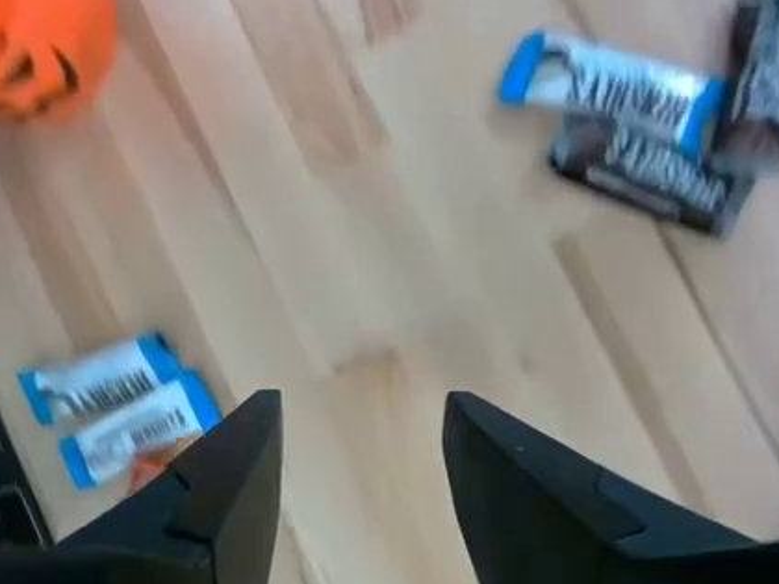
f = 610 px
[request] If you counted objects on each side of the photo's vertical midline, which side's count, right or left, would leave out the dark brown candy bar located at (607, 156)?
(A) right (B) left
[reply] B
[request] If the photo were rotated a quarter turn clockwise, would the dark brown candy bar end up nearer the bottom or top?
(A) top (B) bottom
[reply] B
